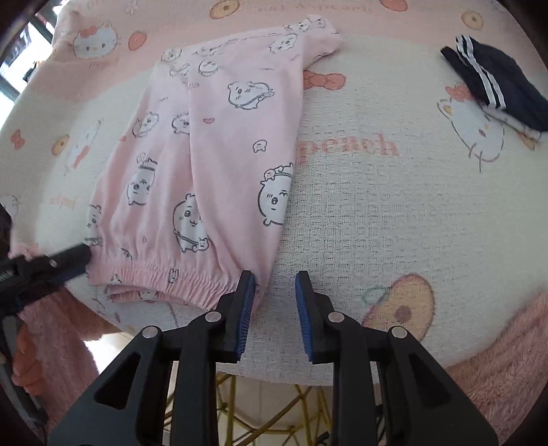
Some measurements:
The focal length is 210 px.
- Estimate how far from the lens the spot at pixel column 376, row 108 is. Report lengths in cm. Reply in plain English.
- Seen from the camera, the spot at pixel column 376, row 108 lies at a depth of 13.9 cm.
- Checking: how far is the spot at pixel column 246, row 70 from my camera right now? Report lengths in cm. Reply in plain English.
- The distance between the camera and the spot at pixel column 246, row 70 comes out to 15.9 cm.
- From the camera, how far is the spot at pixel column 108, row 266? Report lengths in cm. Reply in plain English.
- In camera coordinates, the spot at pixel column 108, row 266 has a depth of 13.3 cm.
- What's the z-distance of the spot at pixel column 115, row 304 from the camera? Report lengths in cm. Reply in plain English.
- Along the camera's viewing axis, the spot at pixel column 115, row 304 is 13.9 cm out.
